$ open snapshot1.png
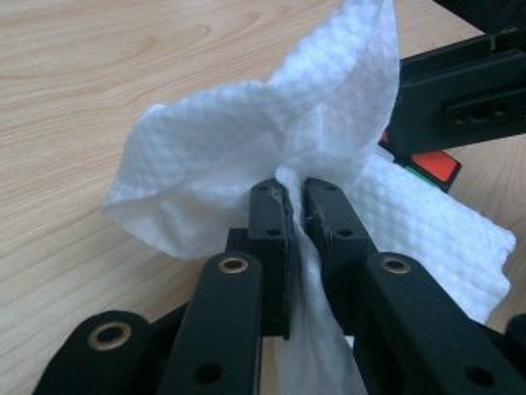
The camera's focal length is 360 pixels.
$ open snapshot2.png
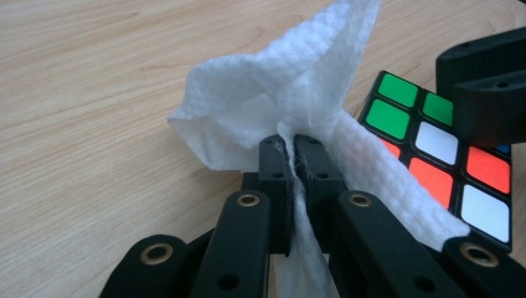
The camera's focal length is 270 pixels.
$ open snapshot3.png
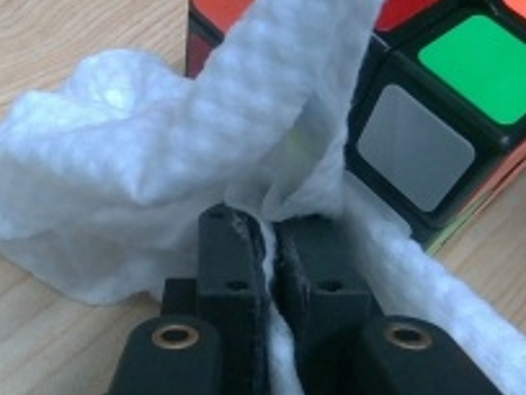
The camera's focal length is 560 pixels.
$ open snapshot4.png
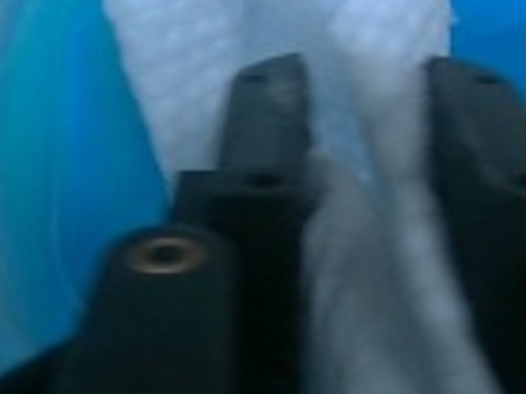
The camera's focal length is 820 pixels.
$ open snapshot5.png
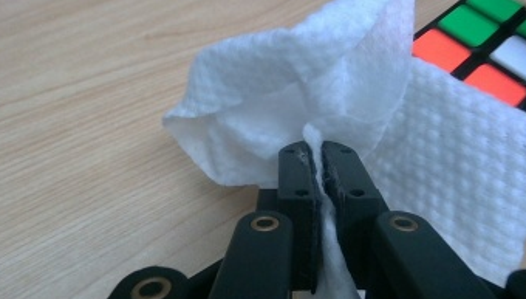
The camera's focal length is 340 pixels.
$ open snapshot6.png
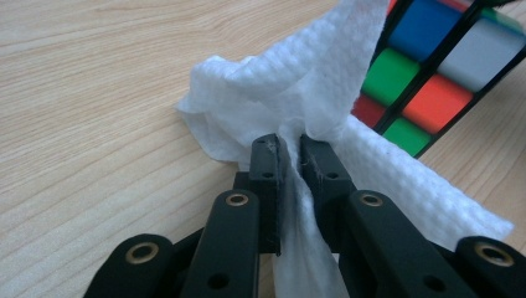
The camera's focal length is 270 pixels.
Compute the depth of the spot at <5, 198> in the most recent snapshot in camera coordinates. 0.099 m
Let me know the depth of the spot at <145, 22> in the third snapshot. 0.149 m
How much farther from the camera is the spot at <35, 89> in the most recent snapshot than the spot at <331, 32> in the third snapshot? 0.059 m
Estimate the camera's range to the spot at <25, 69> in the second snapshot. 0.159 m
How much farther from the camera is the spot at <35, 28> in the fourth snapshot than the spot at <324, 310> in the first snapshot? 0.076 m
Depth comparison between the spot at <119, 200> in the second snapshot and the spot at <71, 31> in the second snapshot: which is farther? the spot at <71, 31> in the second snapshot
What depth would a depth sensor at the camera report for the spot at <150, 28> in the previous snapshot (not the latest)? 0.181 m
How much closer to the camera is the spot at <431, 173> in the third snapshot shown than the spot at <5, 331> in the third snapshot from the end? 0.055 m
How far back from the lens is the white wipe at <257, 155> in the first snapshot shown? 0.096 m
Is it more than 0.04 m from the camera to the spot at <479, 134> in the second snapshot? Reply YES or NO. YES
